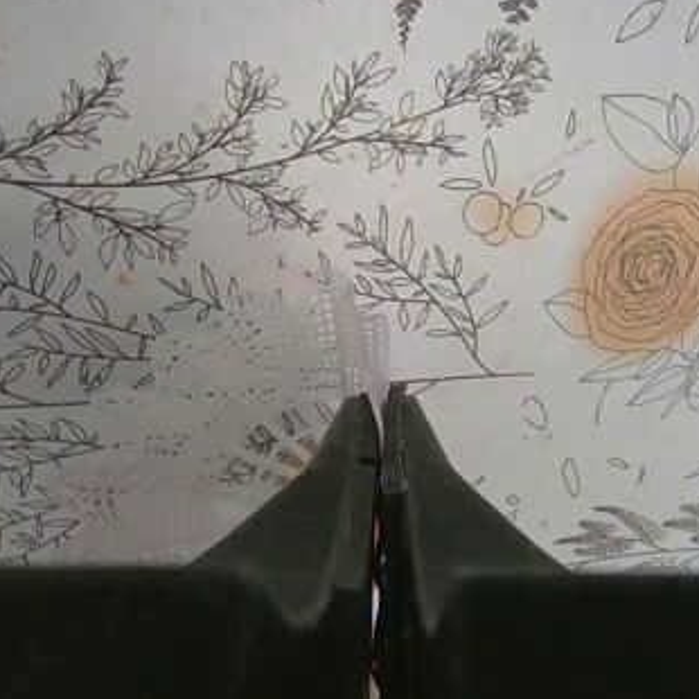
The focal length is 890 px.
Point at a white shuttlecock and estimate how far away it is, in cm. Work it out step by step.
Position in the image: (246, 391)
Edges: (60, 548), (353, 301)
Size in pixels = √((353 − 60)² + (548 − 301)²) = 383 px
Actual size ≈ 8.0 cm
Distance = focal length × actual size / size in pixels = 890 × 8.0 / 383 = 18.6 cm
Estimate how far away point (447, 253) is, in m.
0.185
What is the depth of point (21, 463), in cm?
17.2
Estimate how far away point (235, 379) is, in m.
0.180
